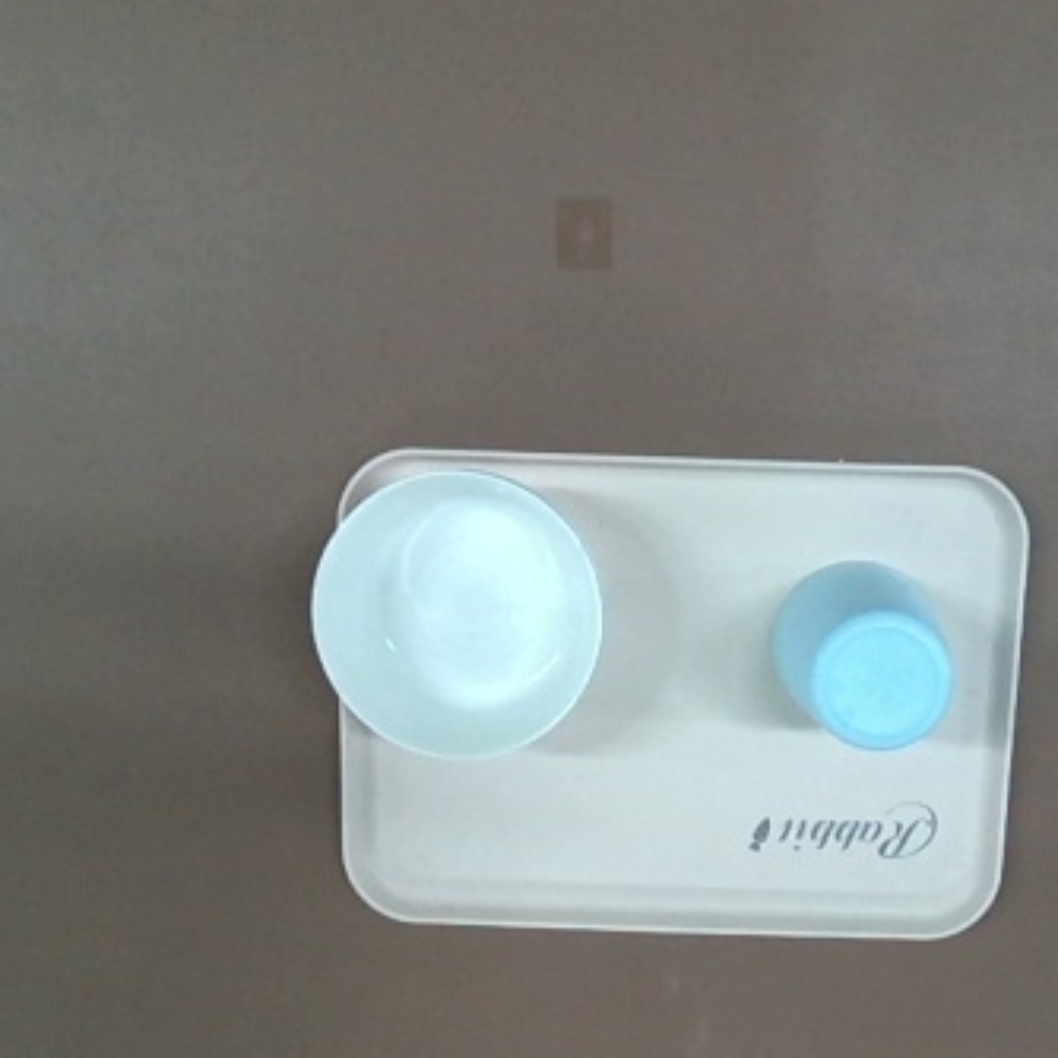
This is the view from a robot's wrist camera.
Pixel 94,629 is 0.0 cm above the table.
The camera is 55.4 cm above the table.
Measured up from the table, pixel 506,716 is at 3.8 cm.
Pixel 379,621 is 2.9 cm above the table.
